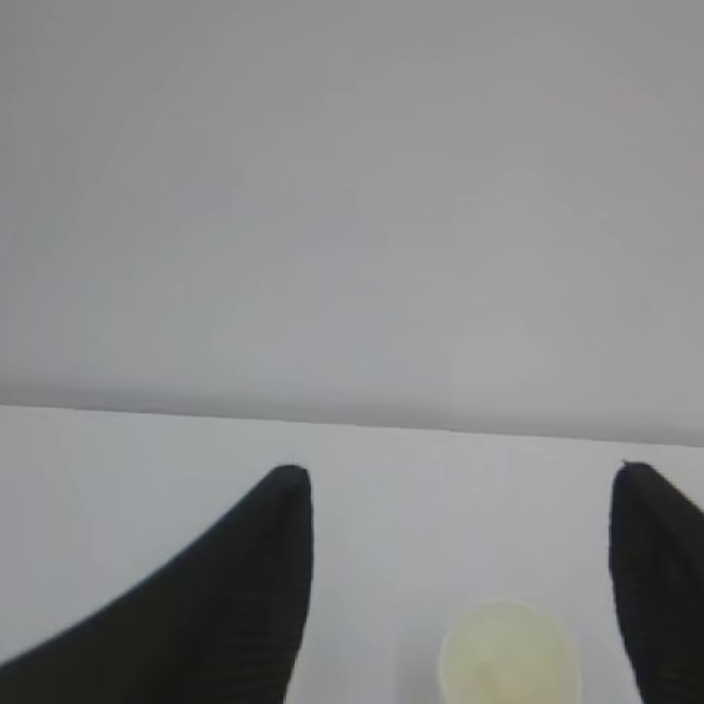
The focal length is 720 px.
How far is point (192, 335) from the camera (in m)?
0.59
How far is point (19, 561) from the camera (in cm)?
45.0
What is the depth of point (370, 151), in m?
0.50
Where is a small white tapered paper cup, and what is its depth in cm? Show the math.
Pixel: (509, 653)
Edge pixels: (440, 653), (575, 653)
Apparent size = 575 - 440 = 135 px
Actual size ≈ 6.8 cm
Distance = focal length · actual size / apparent size = 720 · 6.8 / 135 = 36.3 cm
